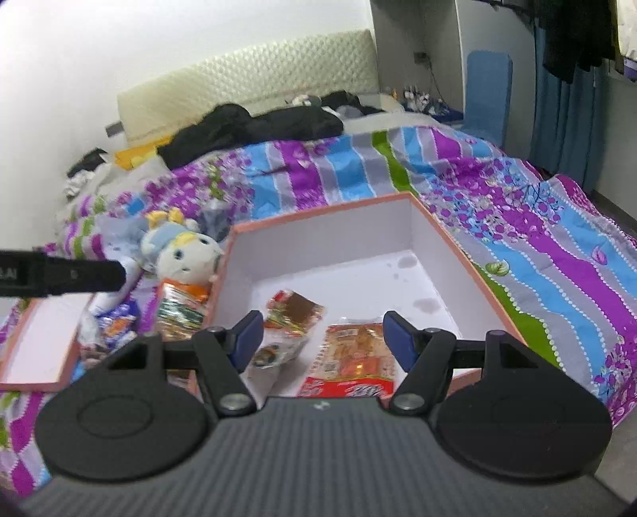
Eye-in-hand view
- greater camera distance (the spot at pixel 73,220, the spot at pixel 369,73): The spot at pixel 369,73.
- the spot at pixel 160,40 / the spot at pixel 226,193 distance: 1.74 m.
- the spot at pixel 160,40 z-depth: 1.45 m.
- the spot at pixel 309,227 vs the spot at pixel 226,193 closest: The spot at pixel 309,227.
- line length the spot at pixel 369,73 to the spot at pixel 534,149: 1.45 m.
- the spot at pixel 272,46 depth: 1.61 m.
